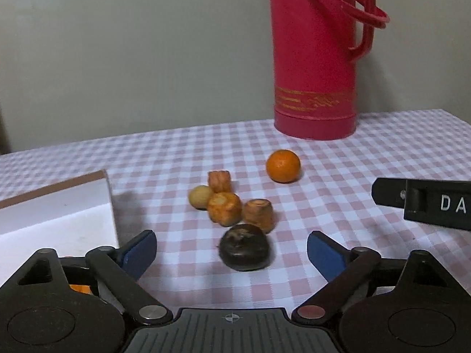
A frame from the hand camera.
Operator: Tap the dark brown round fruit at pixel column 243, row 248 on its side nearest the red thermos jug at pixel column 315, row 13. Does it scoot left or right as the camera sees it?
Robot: left
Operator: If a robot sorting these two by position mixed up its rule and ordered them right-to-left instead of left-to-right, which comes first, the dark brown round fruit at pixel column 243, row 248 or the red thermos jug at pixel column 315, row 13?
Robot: the red thermos jug
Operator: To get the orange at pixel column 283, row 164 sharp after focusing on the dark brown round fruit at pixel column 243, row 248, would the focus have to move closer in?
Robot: no
